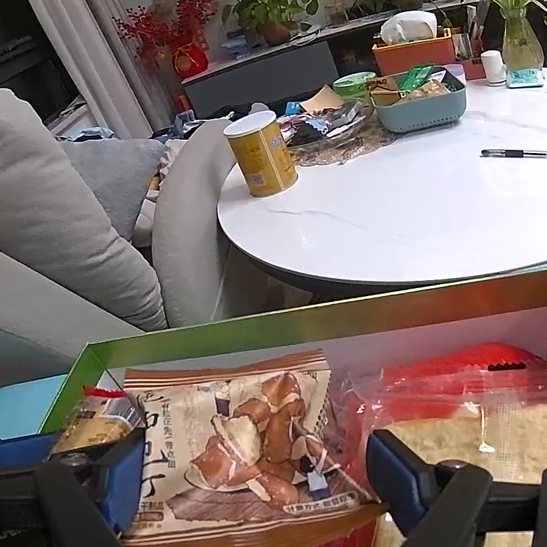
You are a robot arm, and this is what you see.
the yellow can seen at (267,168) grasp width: 76 millimeters.
